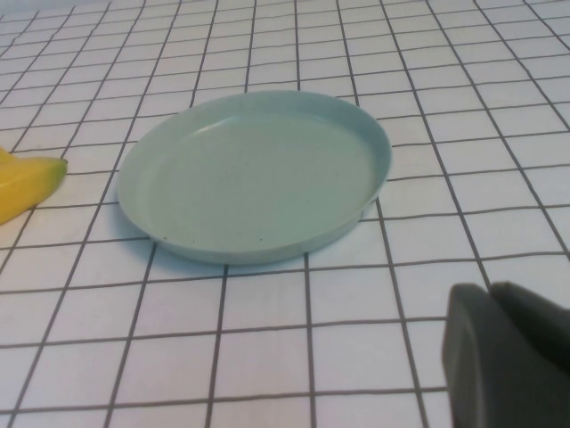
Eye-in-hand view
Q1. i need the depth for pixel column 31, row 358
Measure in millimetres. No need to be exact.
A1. 284

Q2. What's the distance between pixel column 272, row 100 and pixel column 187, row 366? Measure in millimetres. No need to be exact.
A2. 248

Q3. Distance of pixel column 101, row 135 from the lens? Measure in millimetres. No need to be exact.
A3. 457

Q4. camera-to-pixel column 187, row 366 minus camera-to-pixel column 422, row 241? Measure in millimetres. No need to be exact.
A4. -52

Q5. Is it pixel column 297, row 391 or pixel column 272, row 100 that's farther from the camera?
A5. pixel column 272, row 100

